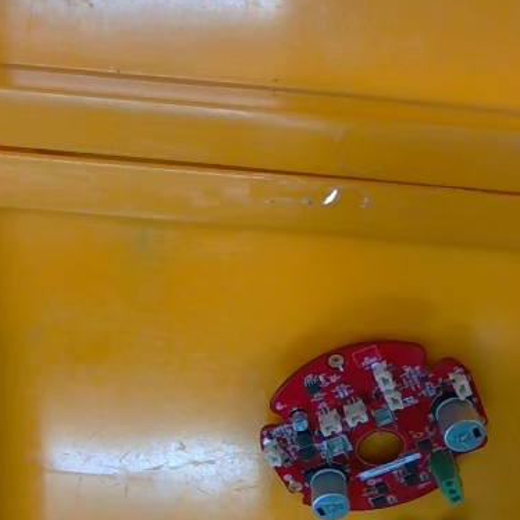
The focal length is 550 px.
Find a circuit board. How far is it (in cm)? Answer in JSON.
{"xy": [328, 410], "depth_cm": 22.0}
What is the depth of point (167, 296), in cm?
22.0
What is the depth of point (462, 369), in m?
0.214
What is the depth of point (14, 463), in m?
0.250
